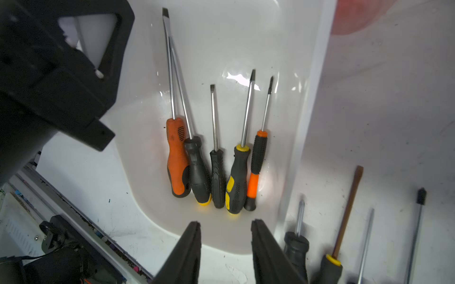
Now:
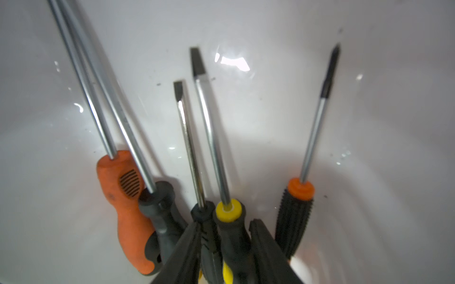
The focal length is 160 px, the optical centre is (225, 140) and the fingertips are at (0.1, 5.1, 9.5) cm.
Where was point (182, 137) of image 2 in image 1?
[208, 111]
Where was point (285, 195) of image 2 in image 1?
[256, 137]
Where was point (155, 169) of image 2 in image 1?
[192, 129]
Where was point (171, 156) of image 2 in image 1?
[202, 121]
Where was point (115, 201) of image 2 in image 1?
[173, 140]
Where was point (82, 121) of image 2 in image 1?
[159, 101]
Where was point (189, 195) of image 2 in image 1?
[208, 145]
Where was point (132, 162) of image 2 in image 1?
[183, 122]
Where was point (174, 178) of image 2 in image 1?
[201, 134]
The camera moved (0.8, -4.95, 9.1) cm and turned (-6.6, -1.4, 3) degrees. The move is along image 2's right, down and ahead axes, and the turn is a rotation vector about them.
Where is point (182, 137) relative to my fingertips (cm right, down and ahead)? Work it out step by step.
Same point in image 1: (208, 111)
Lens distortion: small, but non-square pixels can throw off triangulation
Depth by eye ≈ 8.4 cm
Right of the camera = (x − centre x) × depth / focal length = (182 − 225) × 8.4 / 160 = -2.3 cm
Down from the camera = (y − centre y) × depth / focal length = (137 − 140) × 8.4 / 160 = -0.2 cm
From the fingertips = (right, down, depth) − fingertips = (-2.3, -0.2, 8.4) − (0.1, 5.1, 9.5) = (-2.4, -5.3, -1.1) cm
Would the fingertips close on that exact spot? no
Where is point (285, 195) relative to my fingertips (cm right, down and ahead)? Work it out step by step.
Same point in image 1: (256, 137)
Lens distortion: small
Corrected for the turn = (256, 137) rotated by (6.6, 1.4, -3) degrees = (260, 117)
Parallax in y = 117 − 195 = -78 px
Pixels from centre = 117 − 140 = -23 px
Depth = (focal length × move down − pixels from centre × move ahead) / parallax = (160 × (-4.95) − (-23) × 9.1) / (-78) = (-792 − (-209.3)) / (-78) = -582.7 / (-78) = 7.5 cm
Right of the camera ≈ 2.8 cm
Down from the camera ≈ 2.4 cm
From the fingertips = (right, down, depth) − fingertips = (2.8, 2.4, 7.5) − (0.1, 5.1, 9.5) = (2.7, -2.7, -2.0) cm
Would the fingertips close on that exact spot? no
